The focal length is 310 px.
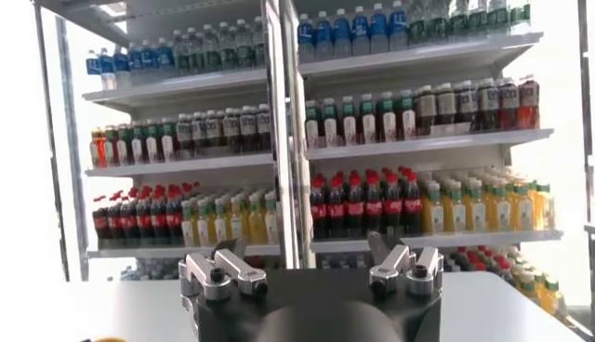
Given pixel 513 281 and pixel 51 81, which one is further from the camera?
pixel 51 81

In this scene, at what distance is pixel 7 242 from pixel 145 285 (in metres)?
2.283

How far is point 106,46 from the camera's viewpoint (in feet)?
6.365

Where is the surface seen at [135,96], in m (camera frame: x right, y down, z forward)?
(-0.727, -0.345, 1.344)

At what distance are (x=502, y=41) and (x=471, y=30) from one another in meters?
0.114

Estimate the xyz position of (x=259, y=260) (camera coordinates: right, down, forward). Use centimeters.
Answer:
(-18.6, 38.7, 139.1)

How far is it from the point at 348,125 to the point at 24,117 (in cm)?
232.0

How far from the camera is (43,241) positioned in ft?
7.113

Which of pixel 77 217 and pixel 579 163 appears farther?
pixel 77 217

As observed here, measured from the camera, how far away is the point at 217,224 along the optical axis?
4.104 ft

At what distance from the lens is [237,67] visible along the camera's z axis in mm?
1302

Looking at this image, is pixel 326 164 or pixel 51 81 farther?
pixel 51 81

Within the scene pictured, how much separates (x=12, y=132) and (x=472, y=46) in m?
2.821

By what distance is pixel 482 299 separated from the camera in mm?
519

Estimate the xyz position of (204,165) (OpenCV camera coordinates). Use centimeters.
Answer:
(-38.9, -3.6, 123.7)

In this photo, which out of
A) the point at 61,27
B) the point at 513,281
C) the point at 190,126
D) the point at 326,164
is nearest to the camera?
the point at 513,281

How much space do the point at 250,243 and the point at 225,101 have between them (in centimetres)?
72.6

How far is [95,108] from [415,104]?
199.1 centimetres

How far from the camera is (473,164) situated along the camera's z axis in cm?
142.2

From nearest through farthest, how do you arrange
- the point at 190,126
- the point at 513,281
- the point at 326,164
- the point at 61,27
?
the point at 513,281 → the point at 190,126 → the point at 326,164 → the point at 61,27

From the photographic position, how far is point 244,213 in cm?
125.1

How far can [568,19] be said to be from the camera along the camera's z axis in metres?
1.308

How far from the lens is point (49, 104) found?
1268 millimetres
